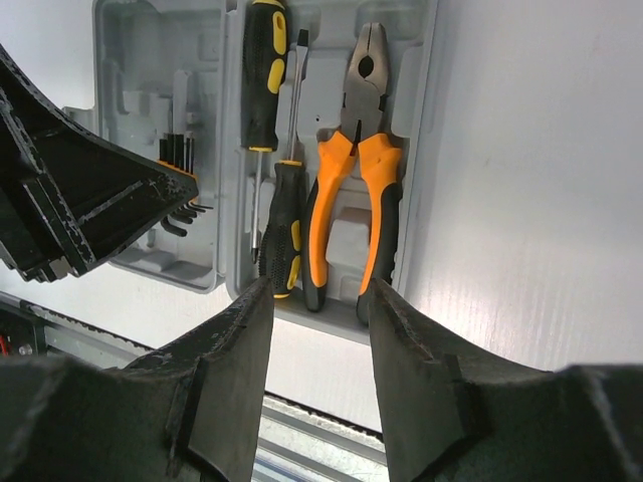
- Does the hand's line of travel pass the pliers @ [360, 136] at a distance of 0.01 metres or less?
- no
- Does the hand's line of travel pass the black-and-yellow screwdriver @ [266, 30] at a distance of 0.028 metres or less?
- no
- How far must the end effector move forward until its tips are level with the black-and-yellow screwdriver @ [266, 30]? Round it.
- 15 centimetres
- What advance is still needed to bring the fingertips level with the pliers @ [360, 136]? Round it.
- 10 centimetres
